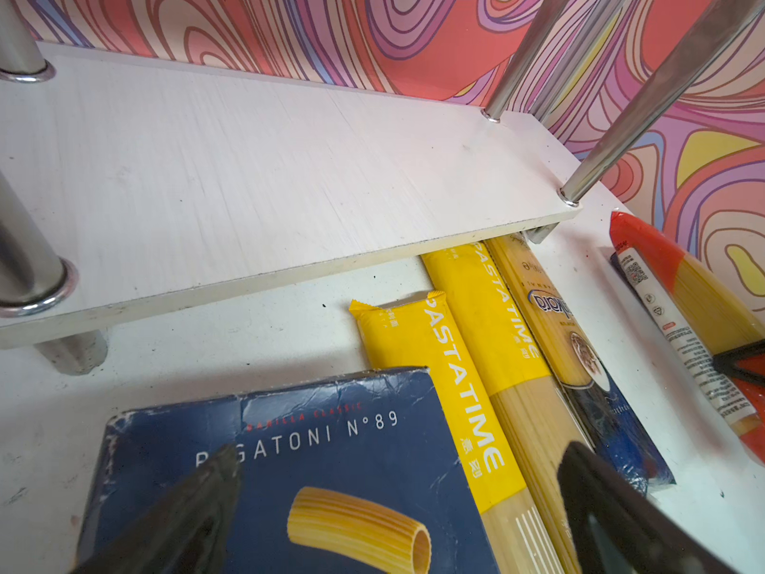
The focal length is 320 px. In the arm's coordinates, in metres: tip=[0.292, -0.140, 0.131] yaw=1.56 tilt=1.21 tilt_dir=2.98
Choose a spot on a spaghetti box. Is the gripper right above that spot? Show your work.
Spaghetti box: pixel (355, 497)
Going straight down, the gripper lands at: (346, 501)
Offset right in the picture ≈ 0.004 m
Offset up in the picture ≈ 0.001 m
Picture right, in the arm's axes = (cos(yaw), sin(yaw)) = (cos(1.56), sin(1.56)) = (0.011, 1.000)
Picture up, in the arm's axes = (-sin(yaw), cos(yaw)) = (-1.000, 0.011)
Move = offset right × picture right + offset up × picture up = 0.004 × (0.011, 1.000) + 0.001 × (-1.000, 0.011) = (-0.001, 0.004) m
New position = tip + move = (0.292, -0.140) + (-0.001, 0.004) = (0.291, -0.136) m
Length of the move = √((-0.001)² + 0.004²) = 0.004 m
Lined up (within 0.02 m)? 0.004 < 0.02, so yes
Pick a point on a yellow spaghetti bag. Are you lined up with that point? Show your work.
Yellow spaghetti bag: pixel (409, 336)
Going straight down, the gripper lands at: (346, 501)
Offset right in the picture ≈ 0.048 m
Offset up in the picture ≈ 0.106 m
Picture right, in the arm's axes = (cos(yaw), sin(yaw)) = (cos(1.56), sin(1.56)) = (0.011, 1.000)
Picture up, in the arm's axes = (-sin(yaw), cos(yaw)) = (-1.000, 0.011)
Move = offset right × picture right + offset up × picture up = 0.048 × (0.011, 1.000) + 0.106 × (-1.000, 0.011) = (-0.105, 0.049) m
New position = tip + move = (0.292, -0.140) + (-0.105, 0.049) = (0.187, -0.091) m
Length of the move = √((-0.105)² + 0.049²) = 0.116 m
Lined up (within 0.02 m)? 0.116 ≥ 0.02, so no
